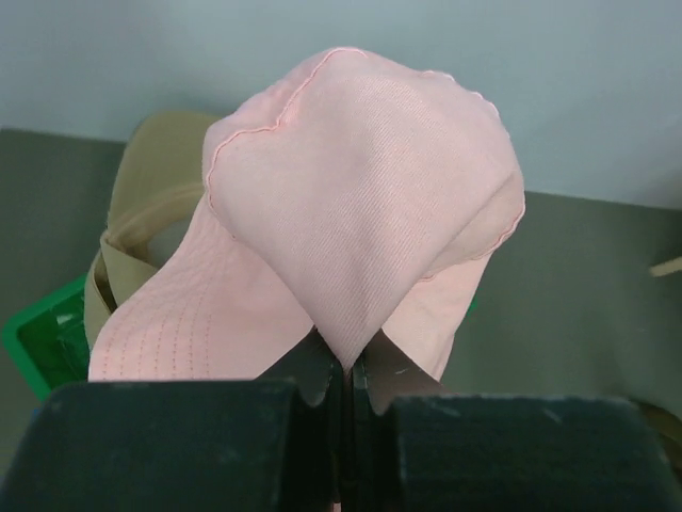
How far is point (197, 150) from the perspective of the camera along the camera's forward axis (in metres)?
0.346

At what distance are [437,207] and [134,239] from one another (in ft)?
0.896

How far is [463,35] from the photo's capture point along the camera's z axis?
33.9 centimetres

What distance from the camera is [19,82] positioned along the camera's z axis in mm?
393

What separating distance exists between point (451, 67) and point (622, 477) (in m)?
0.398

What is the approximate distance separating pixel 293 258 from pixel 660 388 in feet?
1.974

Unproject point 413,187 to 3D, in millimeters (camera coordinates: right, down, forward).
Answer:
(19, -19, 114)

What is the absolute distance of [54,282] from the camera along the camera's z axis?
0.415 meters

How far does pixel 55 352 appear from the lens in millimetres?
375

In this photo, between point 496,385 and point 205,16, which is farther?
point 496,385

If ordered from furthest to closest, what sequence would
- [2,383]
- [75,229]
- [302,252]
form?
[75,229] > [2,383] > [302,252]

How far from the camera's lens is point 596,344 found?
521 mm

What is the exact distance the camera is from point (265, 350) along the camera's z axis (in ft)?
0.474

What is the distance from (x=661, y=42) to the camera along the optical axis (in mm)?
342

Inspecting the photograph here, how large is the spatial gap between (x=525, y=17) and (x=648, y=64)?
13.5 centimetres

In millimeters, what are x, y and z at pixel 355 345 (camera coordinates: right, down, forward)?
(2, 21, 98)

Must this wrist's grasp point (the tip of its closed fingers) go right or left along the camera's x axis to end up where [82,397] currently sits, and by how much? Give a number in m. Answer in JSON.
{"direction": "left", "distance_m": 0.023}

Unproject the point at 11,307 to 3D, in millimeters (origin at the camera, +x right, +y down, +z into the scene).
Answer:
(-326, 50, 400)

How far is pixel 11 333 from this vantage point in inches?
13.36

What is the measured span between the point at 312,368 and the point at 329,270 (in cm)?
2.8

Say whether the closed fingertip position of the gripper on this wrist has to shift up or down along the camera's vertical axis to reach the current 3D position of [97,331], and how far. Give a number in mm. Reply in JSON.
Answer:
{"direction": "down", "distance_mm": 35}

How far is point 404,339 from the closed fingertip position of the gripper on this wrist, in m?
0.029

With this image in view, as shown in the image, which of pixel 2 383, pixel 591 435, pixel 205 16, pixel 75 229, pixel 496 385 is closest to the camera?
pixel 591 435

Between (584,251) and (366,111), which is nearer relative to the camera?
(366,111)

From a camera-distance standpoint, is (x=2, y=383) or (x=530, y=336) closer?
(x=2, y=383)

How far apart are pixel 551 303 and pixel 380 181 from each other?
1.610 ft

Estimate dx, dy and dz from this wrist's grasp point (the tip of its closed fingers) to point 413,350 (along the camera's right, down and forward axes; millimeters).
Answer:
(26, 18, 17)
